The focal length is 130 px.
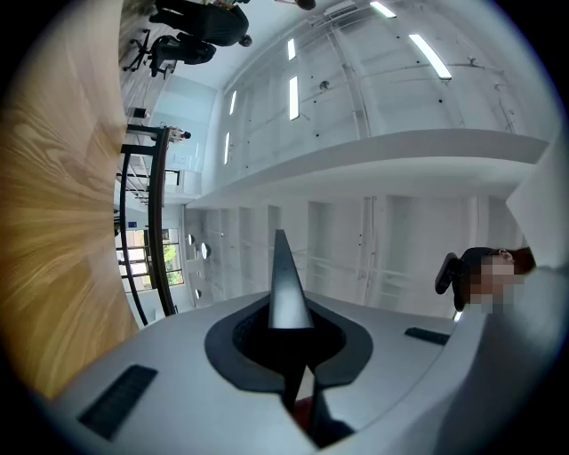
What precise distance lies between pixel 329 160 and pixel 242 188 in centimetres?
148.8

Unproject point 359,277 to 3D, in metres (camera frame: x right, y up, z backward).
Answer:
(1.355, -0.949, -2.155)

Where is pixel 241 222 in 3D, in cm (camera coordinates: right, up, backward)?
(-152.5, 8.4, -472.6)

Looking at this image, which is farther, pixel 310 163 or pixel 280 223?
pixel 280 223

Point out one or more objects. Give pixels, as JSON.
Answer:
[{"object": "tabletop", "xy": [54, 204]}]

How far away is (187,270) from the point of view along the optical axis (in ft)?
19.125

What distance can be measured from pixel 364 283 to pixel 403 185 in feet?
5.635

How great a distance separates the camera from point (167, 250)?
5.850m

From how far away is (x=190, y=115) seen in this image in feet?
13.764

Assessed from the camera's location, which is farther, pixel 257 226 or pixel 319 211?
pixel 257 226

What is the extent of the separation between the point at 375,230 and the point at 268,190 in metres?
1.879

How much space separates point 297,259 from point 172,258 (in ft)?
23.179

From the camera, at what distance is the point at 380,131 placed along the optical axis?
185.0cm

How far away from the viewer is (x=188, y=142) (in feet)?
14.615

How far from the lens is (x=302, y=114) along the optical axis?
309.5cm

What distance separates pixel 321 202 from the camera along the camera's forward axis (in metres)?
2.918

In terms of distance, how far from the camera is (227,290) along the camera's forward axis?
18.628 feet

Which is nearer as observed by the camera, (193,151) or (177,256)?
(193,151)
